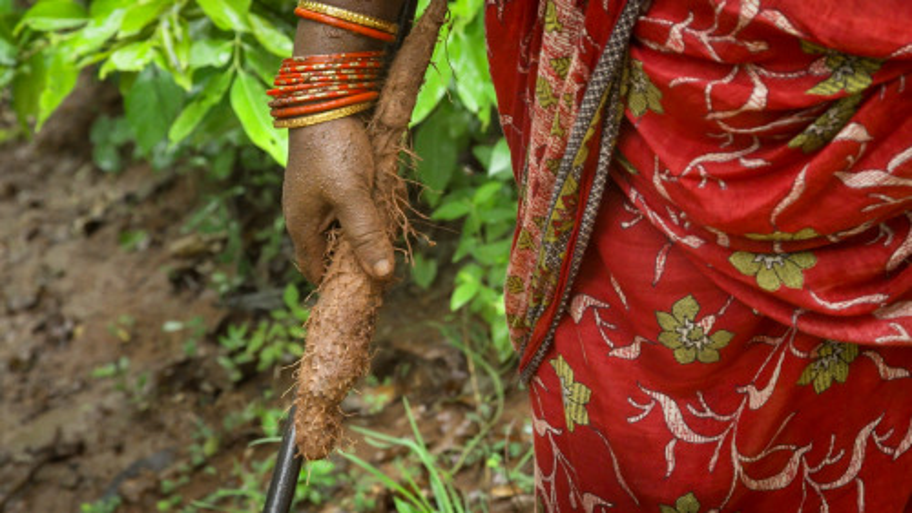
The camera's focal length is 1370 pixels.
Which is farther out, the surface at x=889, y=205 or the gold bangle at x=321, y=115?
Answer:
gold bangle at x=321, y=115
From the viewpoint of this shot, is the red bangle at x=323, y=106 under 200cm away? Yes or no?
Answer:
Yes.
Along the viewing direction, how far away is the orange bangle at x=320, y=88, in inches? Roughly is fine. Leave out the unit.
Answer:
31
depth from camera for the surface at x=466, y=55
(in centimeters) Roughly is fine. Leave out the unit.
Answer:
111
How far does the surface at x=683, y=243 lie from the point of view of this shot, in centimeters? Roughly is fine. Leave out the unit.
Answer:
73
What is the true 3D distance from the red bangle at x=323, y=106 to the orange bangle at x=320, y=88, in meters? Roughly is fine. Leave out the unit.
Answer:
0.01
